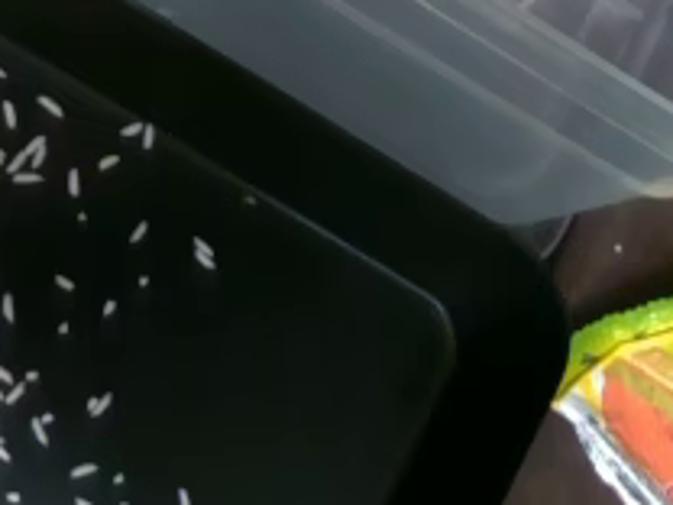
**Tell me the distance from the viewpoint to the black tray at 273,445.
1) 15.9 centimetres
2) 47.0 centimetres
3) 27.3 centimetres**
3) 27.3 centimetres

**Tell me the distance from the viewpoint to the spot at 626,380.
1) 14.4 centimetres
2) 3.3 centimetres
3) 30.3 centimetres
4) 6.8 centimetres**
3) 30.3 centimetres

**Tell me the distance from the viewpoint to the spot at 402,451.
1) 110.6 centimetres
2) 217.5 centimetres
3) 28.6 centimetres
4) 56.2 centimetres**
3) 28.6 centimetres

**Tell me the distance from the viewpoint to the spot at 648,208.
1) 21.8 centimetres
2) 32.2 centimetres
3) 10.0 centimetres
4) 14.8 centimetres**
2) 32.2 centimetres

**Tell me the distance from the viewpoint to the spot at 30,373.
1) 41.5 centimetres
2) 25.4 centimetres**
2) 25.4 centimetres

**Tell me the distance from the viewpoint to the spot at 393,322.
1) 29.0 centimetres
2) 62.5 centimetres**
1) 29.0 centimetres

